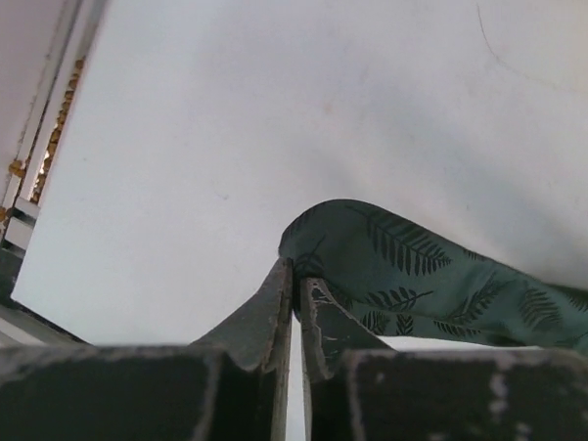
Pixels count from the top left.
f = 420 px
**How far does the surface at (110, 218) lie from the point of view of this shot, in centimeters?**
31.4 cm

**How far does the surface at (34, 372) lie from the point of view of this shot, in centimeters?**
3.3 cm

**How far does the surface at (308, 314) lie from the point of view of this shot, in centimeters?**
9.9 cm

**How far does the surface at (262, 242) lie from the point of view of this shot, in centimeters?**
29.1 cm

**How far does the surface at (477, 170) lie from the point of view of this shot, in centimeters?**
25.9 cm

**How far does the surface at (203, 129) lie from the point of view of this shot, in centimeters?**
29.2 cm

